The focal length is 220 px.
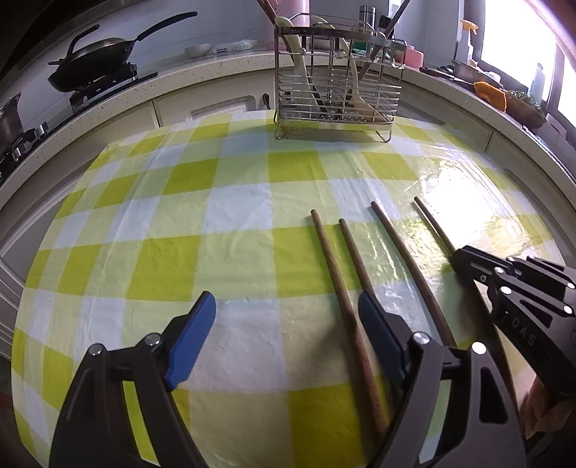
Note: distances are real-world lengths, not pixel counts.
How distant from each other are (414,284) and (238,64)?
49.4 cm

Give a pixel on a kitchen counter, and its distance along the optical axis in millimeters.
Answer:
(223, 68), 348 millimeters

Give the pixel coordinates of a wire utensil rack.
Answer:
[338,90]

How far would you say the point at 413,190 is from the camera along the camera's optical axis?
0.21 meters

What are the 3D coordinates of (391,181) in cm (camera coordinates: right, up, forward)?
(11.2, 5.9, 21.4)

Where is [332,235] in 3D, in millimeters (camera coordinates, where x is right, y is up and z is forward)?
(35, 1, 168)

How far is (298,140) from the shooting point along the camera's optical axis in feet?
0.87

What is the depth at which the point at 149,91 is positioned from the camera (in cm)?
29.7

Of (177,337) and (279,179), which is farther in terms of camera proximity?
(279,179)

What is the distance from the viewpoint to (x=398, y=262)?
5.95 inches

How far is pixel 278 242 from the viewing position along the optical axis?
164 millimetres

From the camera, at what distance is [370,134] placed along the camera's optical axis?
0.29 metres

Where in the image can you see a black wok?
(93,61)

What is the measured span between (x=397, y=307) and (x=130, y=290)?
7.61 inches

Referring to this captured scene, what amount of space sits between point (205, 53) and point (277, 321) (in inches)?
37.06

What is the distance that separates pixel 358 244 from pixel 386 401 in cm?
11.3

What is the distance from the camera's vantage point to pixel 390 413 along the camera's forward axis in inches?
3.41

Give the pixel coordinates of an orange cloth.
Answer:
(489, 95)

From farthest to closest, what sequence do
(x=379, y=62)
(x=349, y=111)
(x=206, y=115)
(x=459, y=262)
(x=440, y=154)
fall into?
1. (x=206, y=115)
2. (x=440, y=154)
3. (x=349, y=111)
4. (x=379, y=62)
5. (x=459, y=262)

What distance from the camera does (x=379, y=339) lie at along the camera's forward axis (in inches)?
3.40

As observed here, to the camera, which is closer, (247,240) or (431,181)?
(247,240)
